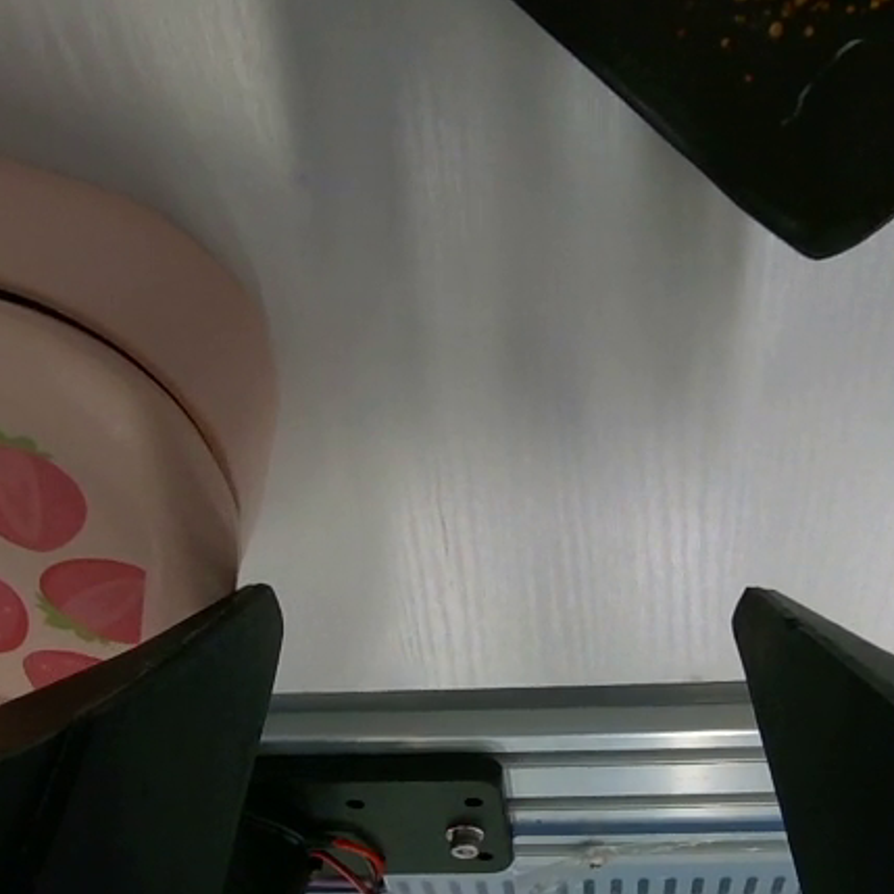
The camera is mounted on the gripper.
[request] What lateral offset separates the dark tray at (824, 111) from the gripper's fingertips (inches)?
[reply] 1.8 in right
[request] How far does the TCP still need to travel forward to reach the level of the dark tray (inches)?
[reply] About 1.5 in
